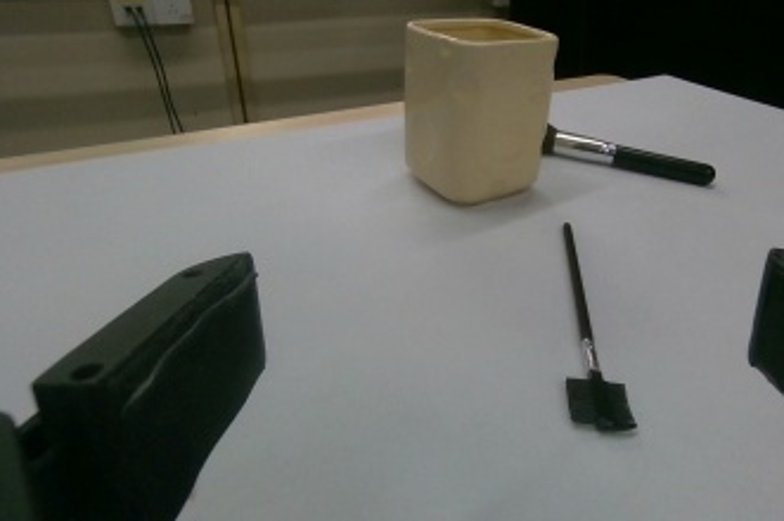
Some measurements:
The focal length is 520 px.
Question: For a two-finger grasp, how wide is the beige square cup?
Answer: 0.096 m.

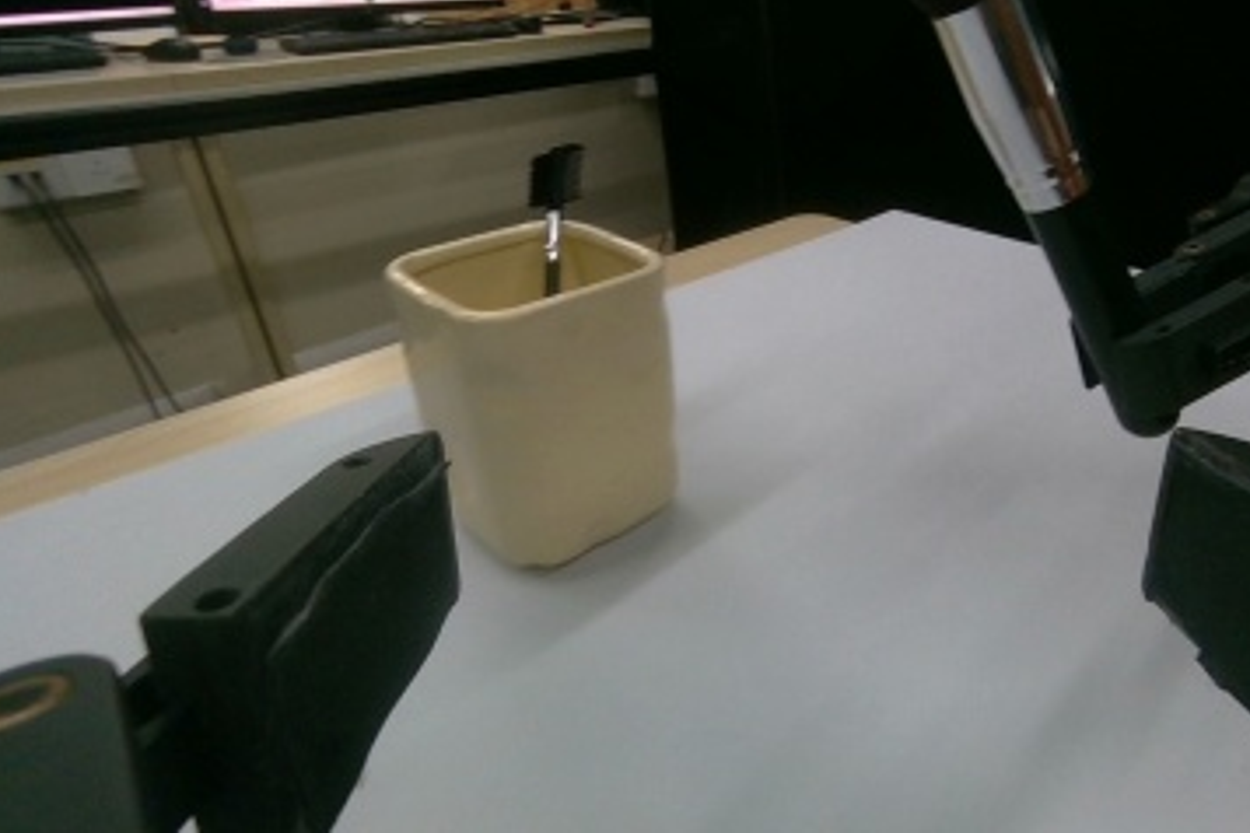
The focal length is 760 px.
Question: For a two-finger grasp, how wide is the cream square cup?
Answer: 0.093 m.

